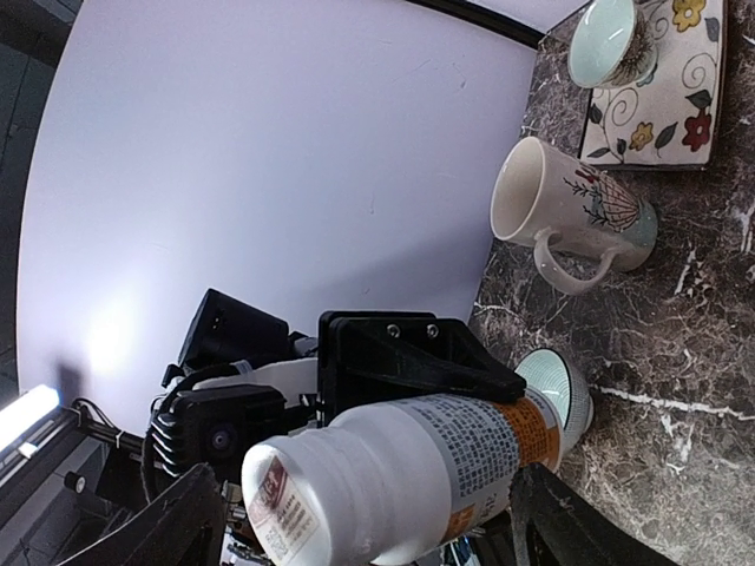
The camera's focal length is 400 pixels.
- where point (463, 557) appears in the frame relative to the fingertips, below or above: below
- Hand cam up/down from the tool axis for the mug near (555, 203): up
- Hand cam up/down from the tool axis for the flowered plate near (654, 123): up
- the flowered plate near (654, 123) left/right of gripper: right
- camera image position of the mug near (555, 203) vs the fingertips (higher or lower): higher
